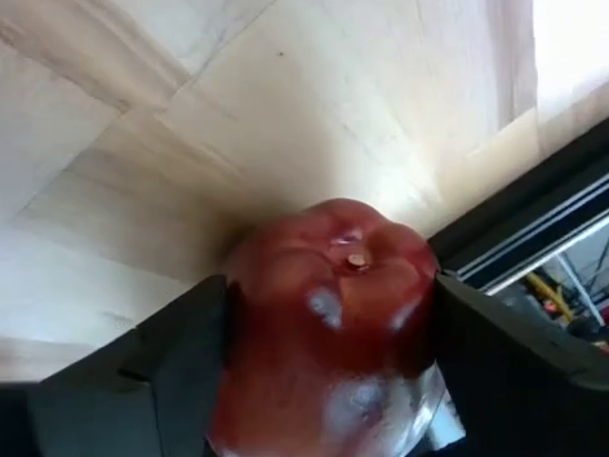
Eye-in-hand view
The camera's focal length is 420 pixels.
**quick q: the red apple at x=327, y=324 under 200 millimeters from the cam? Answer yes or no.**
Yes.

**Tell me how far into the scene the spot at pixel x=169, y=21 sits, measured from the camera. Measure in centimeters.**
7.9 centimeters.

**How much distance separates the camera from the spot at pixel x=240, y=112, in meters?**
0.102 meters.

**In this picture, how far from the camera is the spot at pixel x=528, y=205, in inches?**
7.7 inches.

